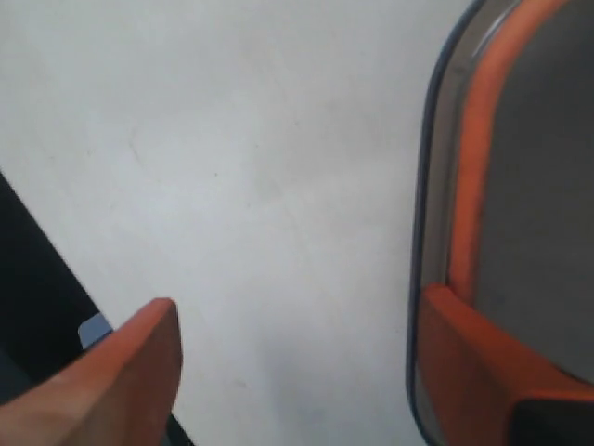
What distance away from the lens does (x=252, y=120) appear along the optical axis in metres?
0.158

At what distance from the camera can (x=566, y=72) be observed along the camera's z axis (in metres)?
0.125

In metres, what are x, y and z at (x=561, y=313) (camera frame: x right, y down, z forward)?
(0.088, 0.037, 0.154)

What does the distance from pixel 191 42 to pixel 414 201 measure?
0.093 m

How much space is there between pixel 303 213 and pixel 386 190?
0.031 metres

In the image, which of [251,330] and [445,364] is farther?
[251,330]

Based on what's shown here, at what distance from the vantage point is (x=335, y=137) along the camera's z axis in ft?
0.513

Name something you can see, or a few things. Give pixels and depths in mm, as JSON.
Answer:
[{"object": "lid", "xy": [534, 166], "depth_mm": 136}]

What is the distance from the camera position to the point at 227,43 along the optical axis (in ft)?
0.490

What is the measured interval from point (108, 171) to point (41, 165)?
27 mm

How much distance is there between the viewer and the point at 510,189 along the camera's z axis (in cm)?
13.9

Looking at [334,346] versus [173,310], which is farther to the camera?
[334,346]

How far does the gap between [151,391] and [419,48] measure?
0.120 metres

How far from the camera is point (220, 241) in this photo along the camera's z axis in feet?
0.588

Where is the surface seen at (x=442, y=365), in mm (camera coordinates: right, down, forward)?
(33, 36, 103)

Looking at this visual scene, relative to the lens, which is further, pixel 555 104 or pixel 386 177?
pixel 386 177

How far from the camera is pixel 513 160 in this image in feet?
0.445

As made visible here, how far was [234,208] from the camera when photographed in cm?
17.3
